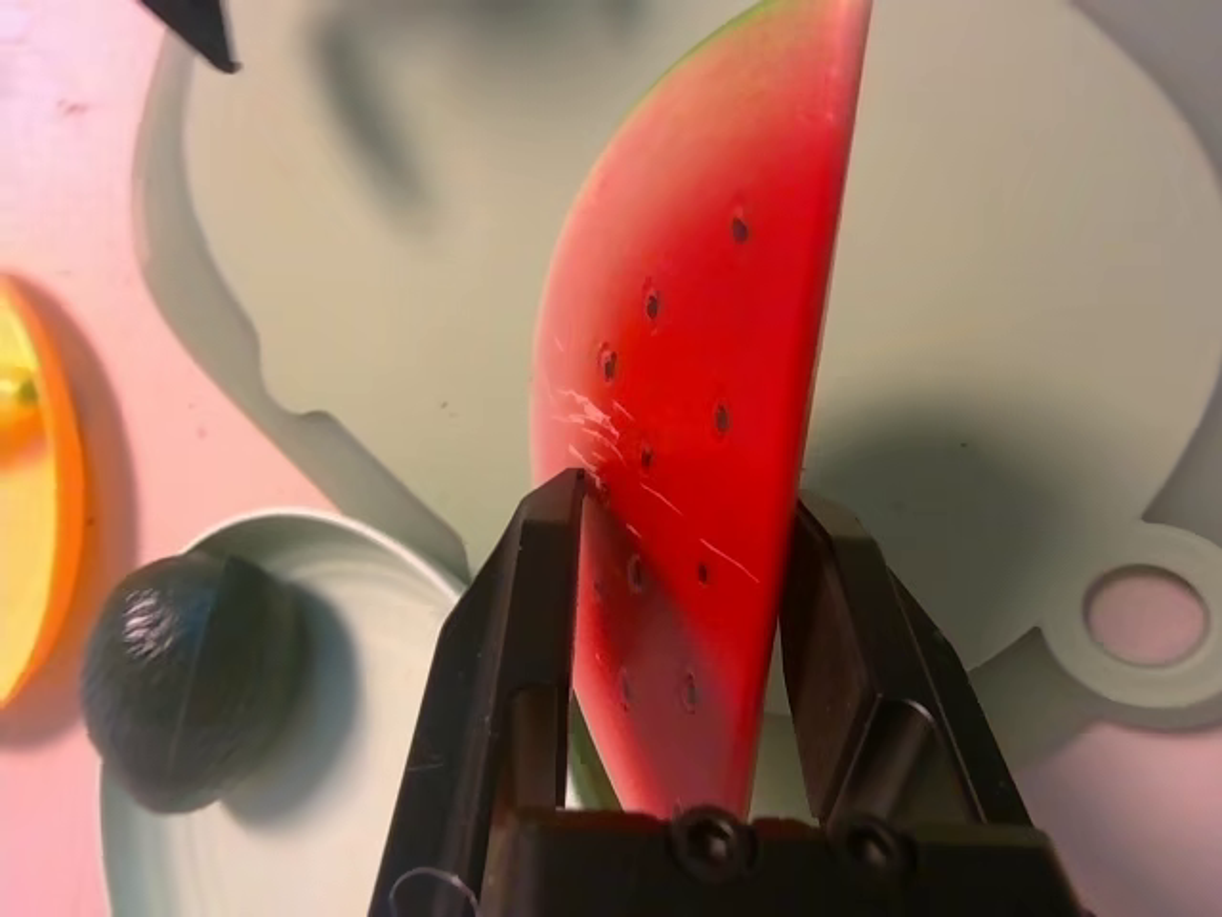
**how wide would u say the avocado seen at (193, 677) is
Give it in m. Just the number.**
0.058

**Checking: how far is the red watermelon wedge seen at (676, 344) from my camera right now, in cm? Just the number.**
10.1

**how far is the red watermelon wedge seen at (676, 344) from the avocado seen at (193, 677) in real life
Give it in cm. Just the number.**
16.7

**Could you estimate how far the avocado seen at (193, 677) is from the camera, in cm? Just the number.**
19.6

